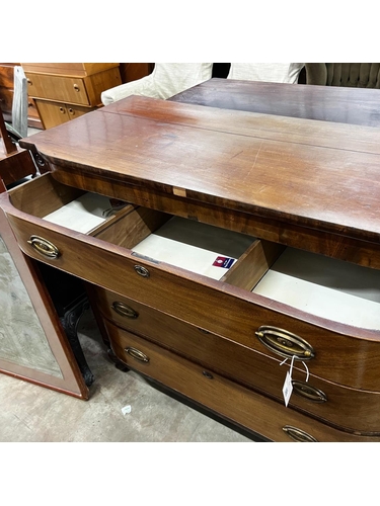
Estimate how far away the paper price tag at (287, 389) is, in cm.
63.5
